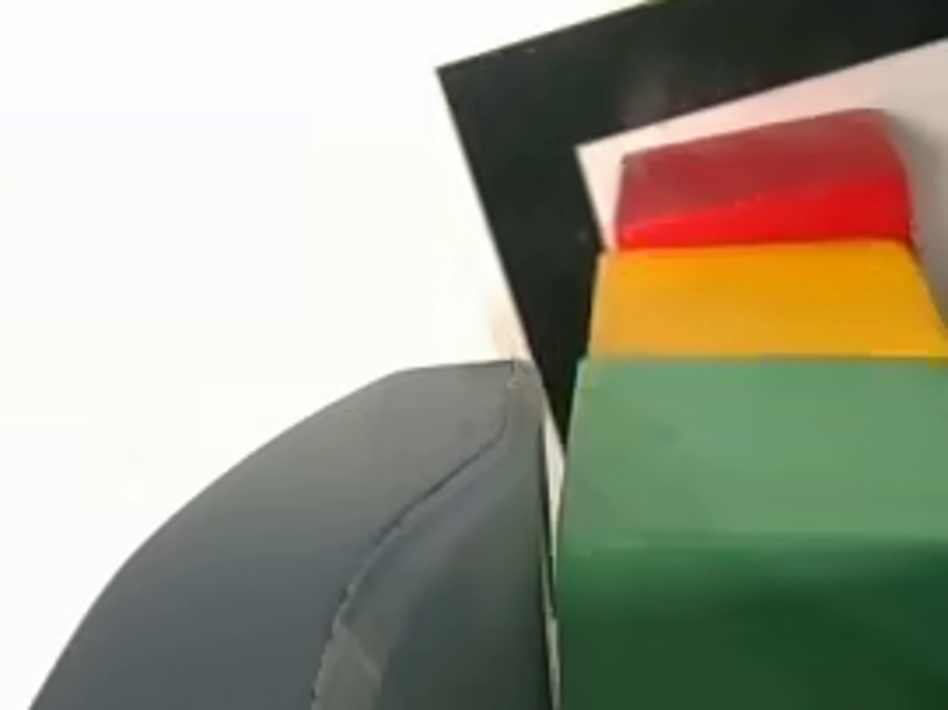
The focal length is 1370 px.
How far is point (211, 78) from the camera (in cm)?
22.0
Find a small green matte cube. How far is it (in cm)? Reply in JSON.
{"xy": [795, 543], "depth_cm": 11.2}
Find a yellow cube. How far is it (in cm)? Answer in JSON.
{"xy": [764, 299], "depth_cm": 16.2}
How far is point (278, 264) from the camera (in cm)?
23.4
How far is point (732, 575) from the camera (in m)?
0.113
